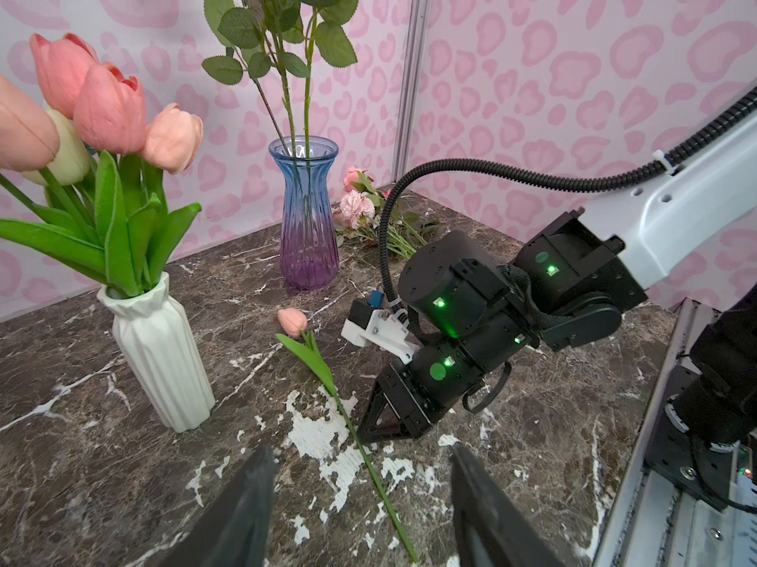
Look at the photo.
Prompt: Advising a photographer using on-camera flash on two matching objects: which risks being underexposed, the salmon-pink tulip seen at [111, 123] or the white vase?
Response: The white vase.

Prompt: In the camera's view, which direction should the gripper travel to get farther from the white vase, left or right?
Response: Right.

Prompt: If the camera were focused on the white vase, would switching to the salmon-pink tulip seen at [111, 123] mean focusing nearer?
Response: Yes.

Prompt: Suppose a haze effect is added that grows stronger toward the bottom of the picture; which of the pink tulip seen at [174, 131] or the white vase looks hazier?
Response: The white vase.

